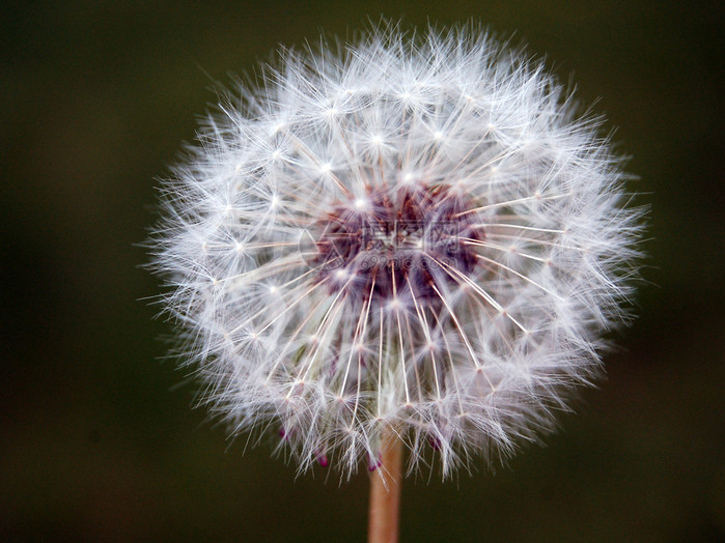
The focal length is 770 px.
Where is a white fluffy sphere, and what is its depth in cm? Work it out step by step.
Location: (395, 250)
Opposite edges: (167, 299), (628, 200)
Size in pixels = √((628 − 167)² + (299 − 200)²) = 472 px
Actual size ≈ 4.4 cm
Depth = focal length × actual size ÷ size in pixels = 770 × 4.4 ÷ 472 = 7.2 cm
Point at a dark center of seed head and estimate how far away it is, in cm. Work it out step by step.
Location: (397, 245)
Opposite edges: (314, 261), (480, 230)
Size in pixels = √((480 − 314)² + (261 − 230)²) = 169 px
Actual size ≈ 1.5 cm
Depth = focal length × actual size ÷ size in pixels = 770 × 1.5 ÷ 169 = 6.8 cm
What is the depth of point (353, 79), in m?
0.07
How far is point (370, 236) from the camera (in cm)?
6.6
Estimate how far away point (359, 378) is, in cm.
6.7
